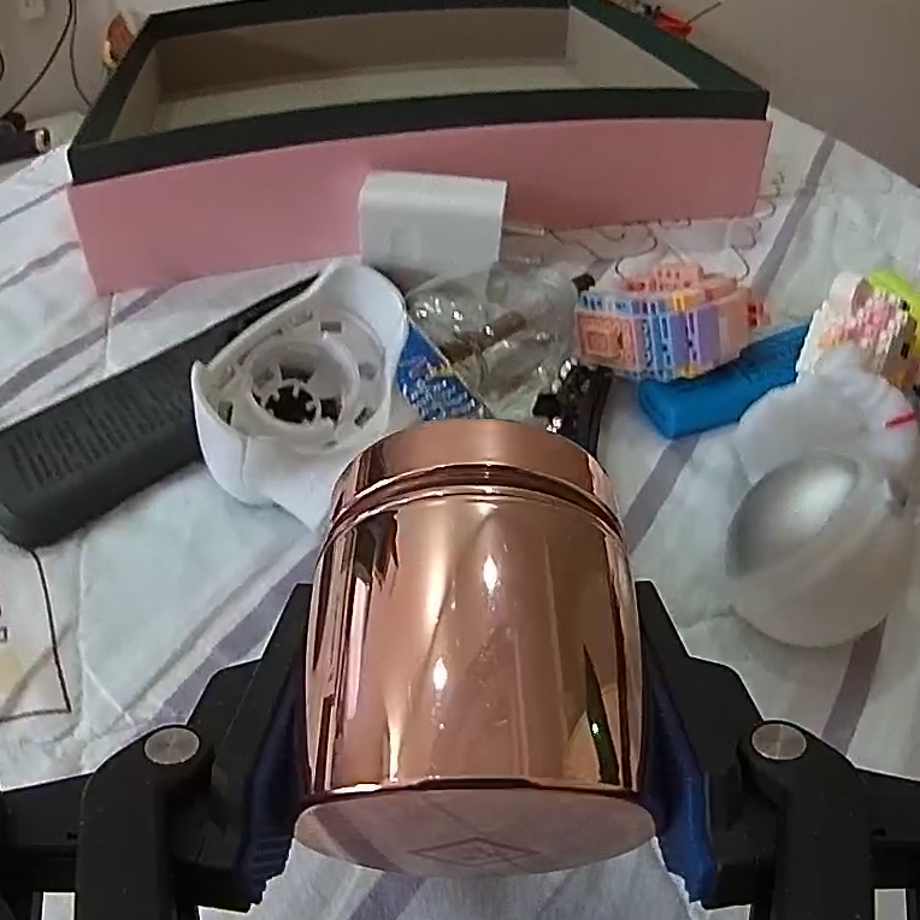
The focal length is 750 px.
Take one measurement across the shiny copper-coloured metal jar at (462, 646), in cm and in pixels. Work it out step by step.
Actual size ≈ 4.2 cm
Opposite edges: (306, 641), (641, 653)
Size in pixels = sqrt((641 - 306)^2 + (653 - 641)^2) = 335 px
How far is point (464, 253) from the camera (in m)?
0.248
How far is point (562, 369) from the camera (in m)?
0.211
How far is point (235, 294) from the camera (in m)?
0.253
